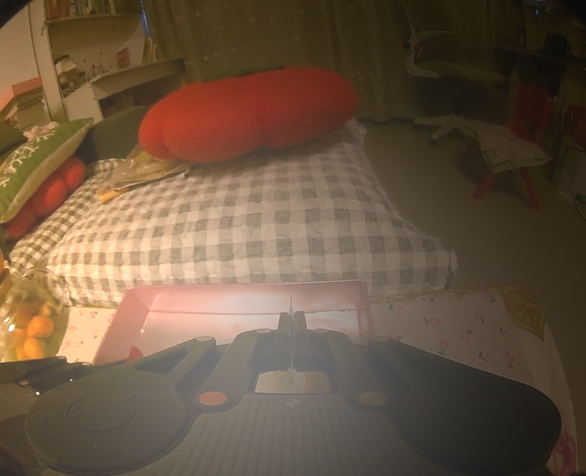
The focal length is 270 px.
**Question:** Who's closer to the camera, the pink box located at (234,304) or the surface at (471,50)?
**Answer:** The pink box located at (234,304).

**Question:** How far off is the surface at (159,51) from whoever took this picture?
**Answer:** 144.1 cm.

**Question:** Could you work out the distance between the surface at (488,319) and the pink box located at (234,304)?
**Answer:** 26.7 cm.

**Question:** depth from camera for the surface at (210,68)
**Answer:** 151.5 cm.

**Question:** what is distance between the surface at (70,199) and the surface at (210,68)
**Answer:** 151.2 cm.

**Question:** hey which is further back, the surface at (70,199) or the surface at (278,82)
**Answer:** The surface at (70,199).

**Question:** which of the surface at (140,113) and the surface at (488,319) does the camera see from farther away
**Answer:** The surface at (140,113).

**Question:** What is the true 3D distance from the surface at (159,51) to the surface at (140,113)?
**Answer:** 144.2 cm.

